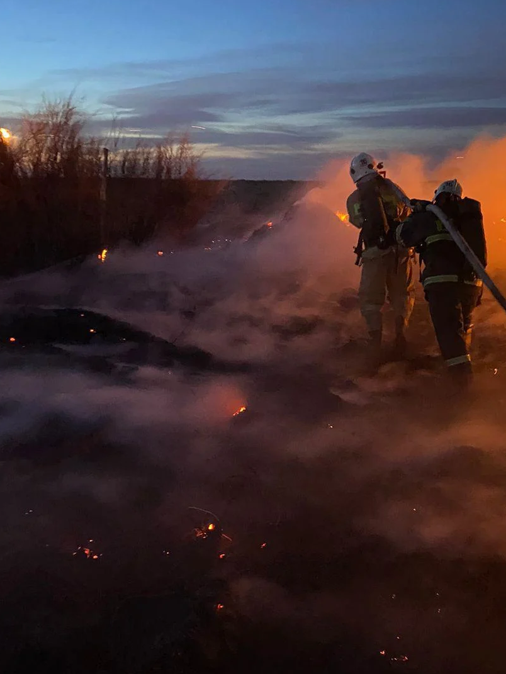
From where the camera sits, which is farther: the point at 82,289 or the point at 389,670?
the point at 82,289

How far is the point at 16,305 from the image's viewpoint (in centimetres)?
1093

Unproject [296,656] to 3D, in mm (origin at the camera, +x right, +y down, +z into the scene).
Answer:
(181, 1317, 2974)

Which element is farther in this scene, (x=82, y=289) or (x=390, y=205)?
(x=82, y=289)

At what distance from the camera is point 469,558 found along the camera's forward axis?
12.0 ft

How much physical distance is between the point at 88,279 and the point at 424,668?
11.3 m

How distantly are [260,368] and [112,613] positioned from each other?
4.59m

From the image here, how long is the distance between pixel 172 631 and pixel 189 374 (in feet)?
14.8

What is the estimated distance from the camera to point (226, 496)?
4533 millimetres

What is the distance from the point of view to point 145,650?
3.07 meters

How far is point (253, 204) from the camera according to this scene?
143 feet

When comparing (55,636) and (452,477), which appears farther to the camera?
(452,477)

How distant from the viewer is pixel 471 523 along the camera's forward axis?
13.3 feet

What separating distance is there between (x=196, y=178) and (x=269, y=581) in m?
18.0

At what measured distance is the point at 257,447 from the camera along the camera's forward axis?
5384 mm

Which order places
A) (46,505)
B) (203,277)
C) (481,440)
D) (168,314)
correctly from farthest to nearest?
(203,277)
(168,314)
(481,440)
(46,505)

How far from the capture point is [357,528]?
4.07m

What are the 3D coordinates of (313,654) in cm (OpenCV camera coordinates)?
(25, 131, 298)

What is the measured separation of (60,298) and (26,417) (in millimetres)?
6210

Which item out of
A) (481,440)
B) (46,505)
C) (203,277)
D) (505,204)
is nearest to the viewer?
(46,505)

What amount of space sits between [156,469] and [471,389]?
9.58ft

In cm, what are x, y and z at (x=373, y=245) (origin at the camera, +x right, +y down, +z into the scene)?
(121, -92, 727)

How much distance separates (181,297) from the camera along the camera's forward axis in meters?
11.9
